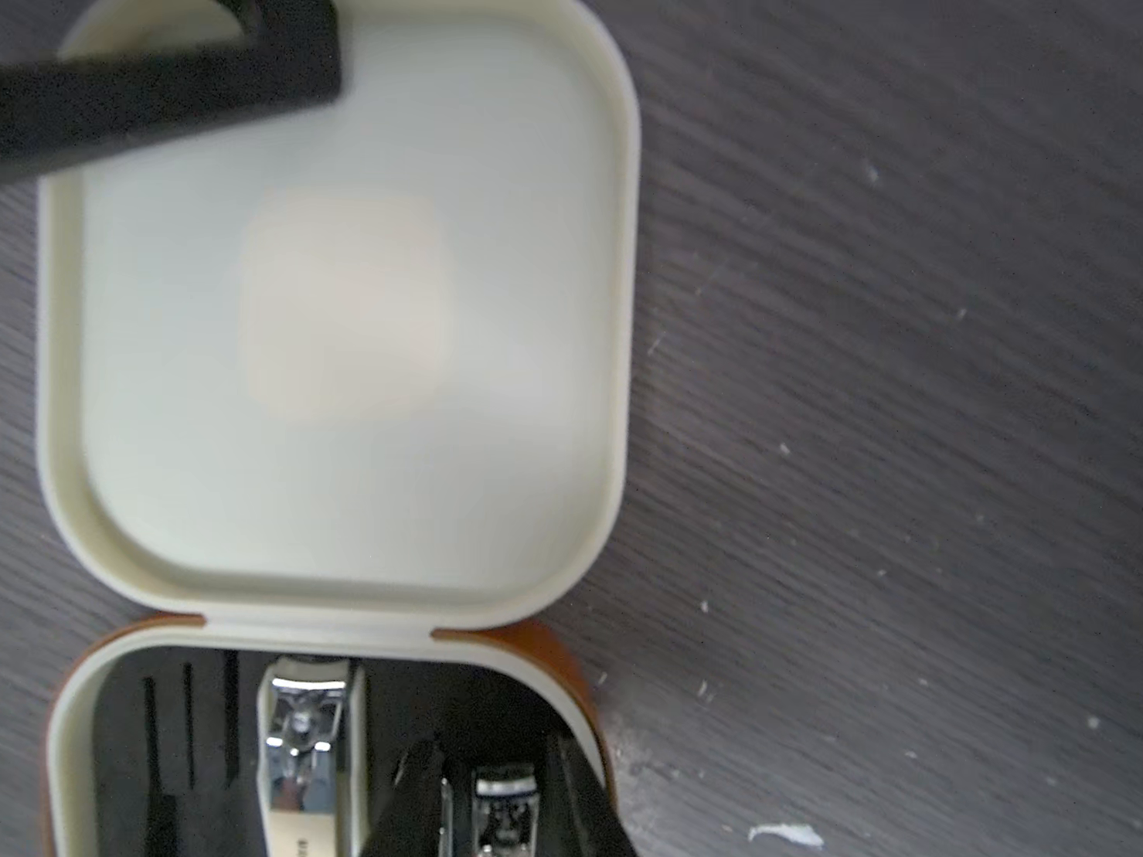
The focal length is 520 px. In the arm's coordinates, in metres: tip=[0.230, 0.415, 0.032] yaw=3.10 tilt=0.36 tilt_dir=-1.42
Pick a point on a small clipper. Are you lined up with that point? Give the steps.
Small clipper: pixel (502, 843)
Spot straight below the gripper: (525, 710)
Offset right in the picture ≈ 0.000 m
Offset up in the picture ≈ 0.007 m (measured parallel to the ground, though from here the point appears below the landing spot)
Picture right, in the arm's axes = (cos(yaw), sin(yaw)) = (cos(3.10), sin(3.10)) = (-0.999, 0.042)
Picture up, in the arm's axes = (-sin(yaw), cos(yaw)) = (-0.042, -0.999)
Move = offset right * picture right + offset up * picture up = 0.000 * (-0.999, 0.042) + 0.007 * (-0.042, -0.999) = (0.000, -0.007) m
Target = tip + move = (0.230, 0.415) + (0.000, -0.007) = (0.230, 0.408) m
Length of the move = sqrt(0.000^2 + (-0.007)^2) = 0.007 m
Lined up (within 0.02 m)? 0.007 < 0.02, so yes
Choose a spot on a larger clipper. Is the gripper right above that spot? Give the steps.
Larger clipper: pixel (304, 762)
Spot straight below the gripper: (525, 710)
Offset right in the picture ≈ -0.039 m
Offset up in the picture ≈ -0.001 m
Picture right, in the arm's axes = (cos(yaw), sin(yaw)) = (cos(3.10), sin(3.10)) = (-0.999, 0.042)
Picture up, in the arm's axes = (-sin(yaw), cos(yaw)) = (-0.042, -0.999)
Move = offset right * picture right + offset up * picture up = -0.039 * (-0.999, 0.042) + (-0.001) * (-0.042, -0.999) = (0.039, -0.001) m
Target = tip + move = (0.230, 0.415) + (0.039, -0.001) = (0.269, 0.414) m
Length of the move = sqrt(0.039^2 + (-0.001)^2) = 0.039 m
Lined up (within 0.02 m)? 0.039 >= 0.02, so no
